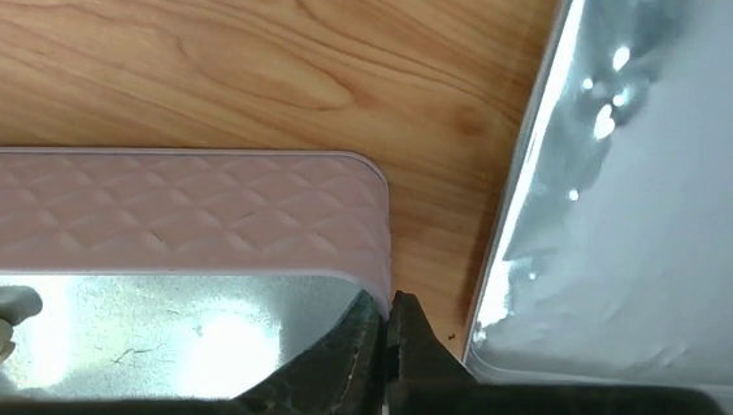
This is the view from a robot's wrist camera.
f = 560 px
* **the spot at [491, 212] depth value:** 162 mm.
* **depth difference (the spot at [69, 292] farther than the spot at [220, 267]):** 57 mm.
* **depth at the spot at [260, 98]:** 147 mm.
* **3D distance between the spot at [491, 212] and the spot at [17, 8]:** 130 mm.
* **camera depth of the spot at [17, 8]:** 138 mm.
